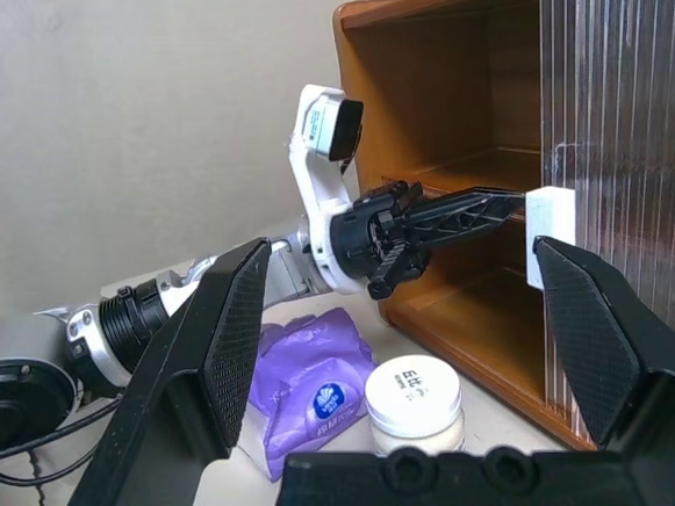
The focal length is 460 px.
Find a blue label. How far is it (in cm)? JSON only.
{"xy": [329, 398], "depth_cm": 31.3}
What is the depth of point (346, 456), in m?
0.063
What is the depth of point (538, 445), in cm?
30.2
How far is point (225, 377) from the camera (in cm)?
7.7
